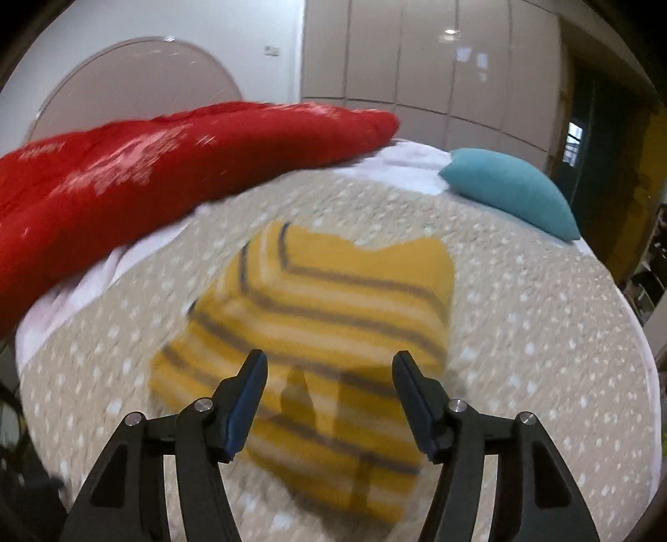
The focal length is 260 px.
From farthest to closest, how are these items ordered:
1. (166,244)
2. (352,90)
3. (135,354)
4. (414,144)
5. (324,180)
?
(352,90)
(414,144)
(324,180)
(166,244)
(135,354)

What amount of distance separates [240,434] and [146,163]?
0.445 metres

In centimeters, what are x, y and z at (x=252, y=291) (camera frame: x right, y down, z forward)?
(-6.3, 0.4, 20.2)

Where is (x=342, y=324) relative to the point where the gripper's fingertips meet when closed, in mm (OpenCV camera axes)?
(8, -10, 46)

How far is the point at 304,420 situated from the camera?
133mm

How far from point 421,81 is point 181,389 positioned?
2.143m

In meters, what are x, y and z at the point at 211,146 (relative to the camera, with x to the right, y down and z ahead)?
(-0.213, -0.250, 0.376)

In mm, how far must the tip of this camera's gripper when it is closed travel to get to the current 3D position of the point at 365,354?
34

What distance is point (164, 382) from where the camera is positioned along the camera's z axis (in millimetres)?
152

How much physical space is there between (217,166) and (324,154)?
308mm

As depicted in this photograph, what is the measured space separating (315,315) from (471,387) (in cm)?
15.1

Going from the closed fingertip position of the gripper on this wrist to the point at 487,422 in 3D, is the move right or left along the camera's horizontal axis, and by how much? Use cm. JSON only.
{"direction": "right", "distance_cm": 5.1}

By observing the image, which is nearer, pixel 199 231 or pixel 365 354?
pixel 365 354

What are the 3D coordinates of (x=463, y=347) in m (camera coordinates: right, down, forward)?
(0.131, 0.060, 0.223)

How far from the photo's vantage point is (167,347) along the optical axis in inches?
6.45

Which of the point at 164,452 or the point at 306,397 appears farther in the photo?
the point at 306,397

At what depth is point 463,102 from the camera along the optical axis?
1.315 m

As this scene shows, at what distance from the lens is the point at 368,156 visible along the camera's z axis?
790 millimetres

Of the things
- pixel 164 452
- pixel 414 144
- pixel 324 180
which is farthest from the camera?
pixel 414 144

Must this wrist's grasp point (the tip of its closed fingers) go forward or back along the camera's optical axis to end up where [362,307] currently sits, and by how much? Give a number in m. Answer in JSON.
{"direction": "forward", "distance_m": 0.056}

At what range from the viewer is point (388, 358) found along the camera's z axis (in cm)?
15.2

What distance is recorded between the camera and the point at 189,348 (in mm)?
168

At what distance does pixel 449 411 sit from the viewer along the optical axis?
0.069m

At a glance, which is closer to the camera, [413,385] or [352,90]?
[413,385]

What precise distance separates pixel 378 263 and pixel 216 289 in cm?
13.7

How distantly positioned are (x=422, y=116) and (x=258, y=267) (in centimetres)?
197.8

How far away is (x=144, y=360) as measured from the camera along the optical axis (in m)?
0.191
